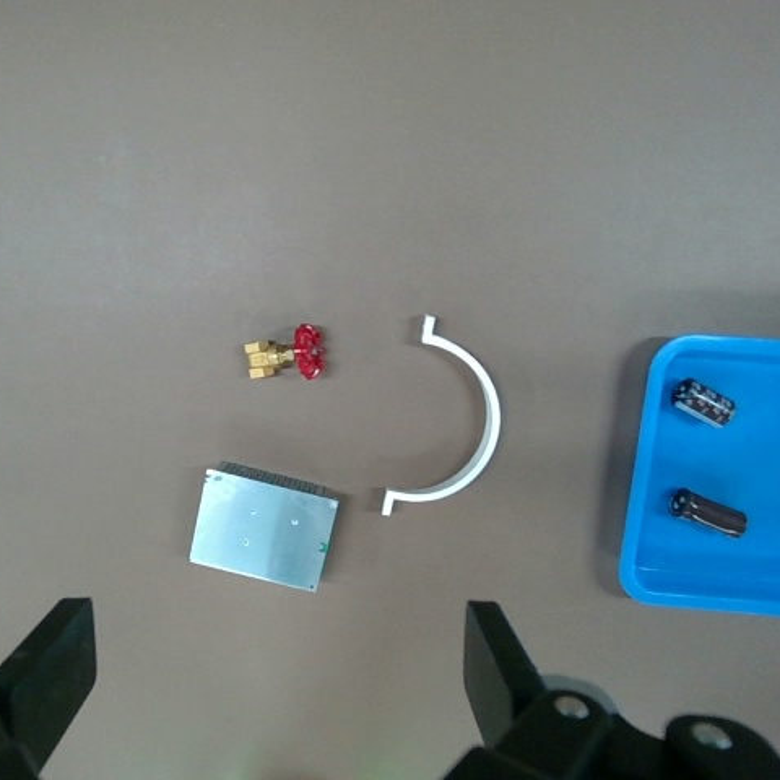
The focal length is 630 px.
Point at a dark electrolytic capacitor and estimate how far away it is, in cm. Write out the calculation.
Position in the image: (688, 504)
Edges: (672, 499), (747, 526)
Apparent size = √((747 − 672)² + (526 − 499)²) = 80 px
True size ≈ 7.1 cm
Depth = focal length × true size / apparent size = 630 × 7.1 / 80 = 55.9 cm
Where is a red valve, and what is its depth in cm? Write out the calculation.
Position in the image: (307, 348)
Edges: (308, 324), (308, 379)
Apparent size = 379 − 324 = 55 px
True size ≈ 5.1 cm
Depth = focal length × true size / apparent size = 630 × 5.1 / 55 = 58.4 cm
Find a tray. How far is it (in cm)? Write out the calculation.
Position in the image: (766, 463)
Edges: (725, 609), (743, 338)
Apparent size = √((743 − 725)² + (609 − 338)²) = 272 px
True size ≈ 26.2 cm
Depth = focal length × true size / apparent size = 630 × 26.2 / 272 = 60.7 cm
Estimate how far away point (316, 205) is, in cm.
59.7
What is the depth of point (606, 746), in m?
0.10
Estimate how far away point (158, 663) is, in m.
0.68
